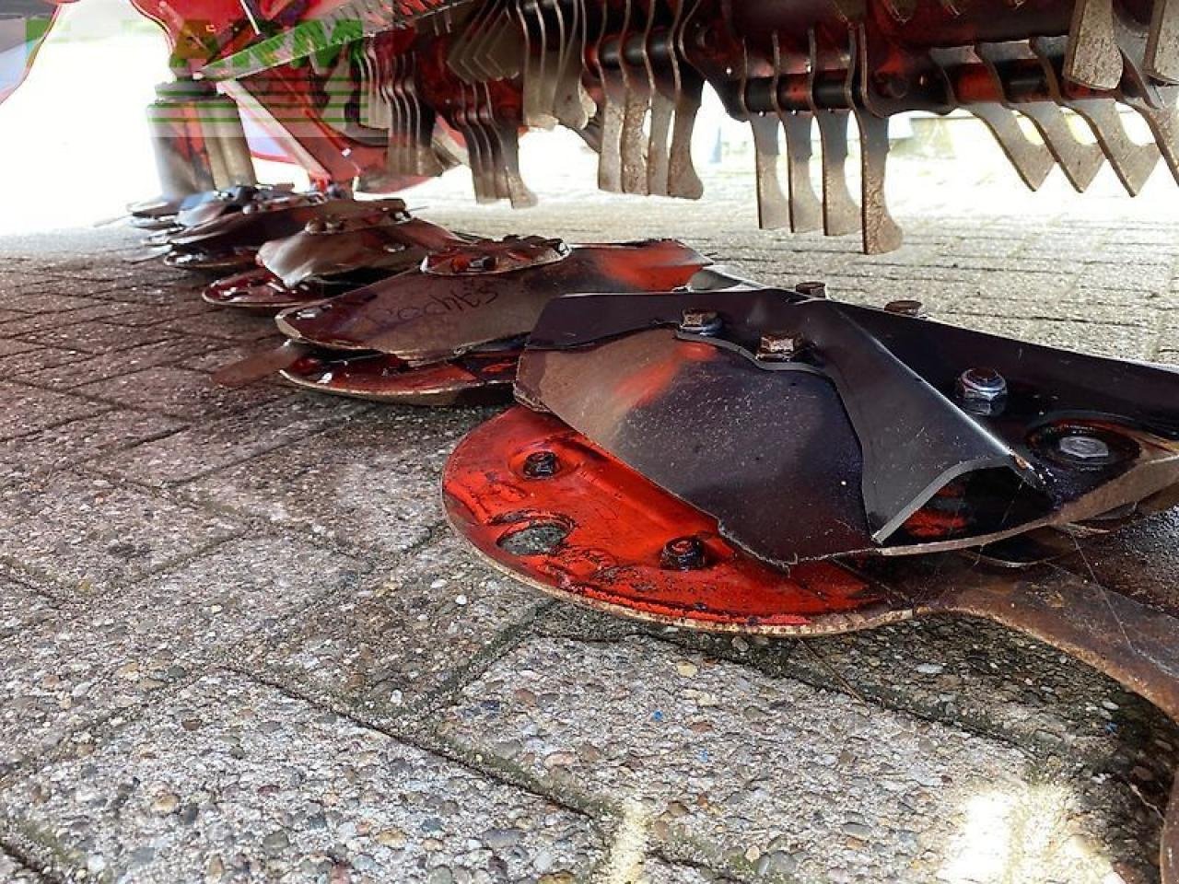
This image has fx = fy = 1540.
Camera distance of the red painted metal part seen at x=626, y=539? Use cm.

105 centimetres

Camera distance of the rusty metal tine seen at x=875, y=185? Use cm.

143 centimetres

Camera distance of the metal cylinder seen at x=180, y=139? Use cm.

283 centimetres

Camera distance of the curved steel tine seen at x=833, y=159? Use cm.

145 centimetres

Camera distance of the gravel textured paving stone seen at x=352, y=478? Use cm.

126 centimetres

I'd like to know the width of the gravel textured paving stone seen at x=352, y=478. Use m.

0.10 metres

